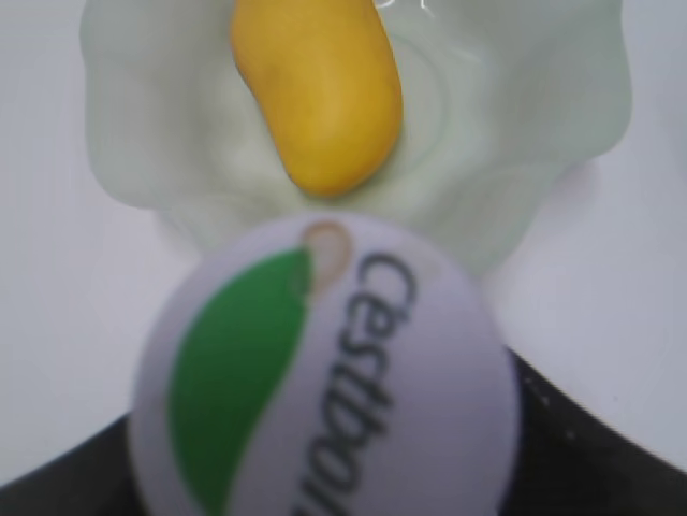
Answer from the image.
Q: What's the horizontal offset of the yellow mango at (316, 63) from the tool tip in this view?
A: left 1.3cm
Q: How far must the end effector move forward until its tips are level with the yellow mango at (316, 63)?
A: 9.7cm
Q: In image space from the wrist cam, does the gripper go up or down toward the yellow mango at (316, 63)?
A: up
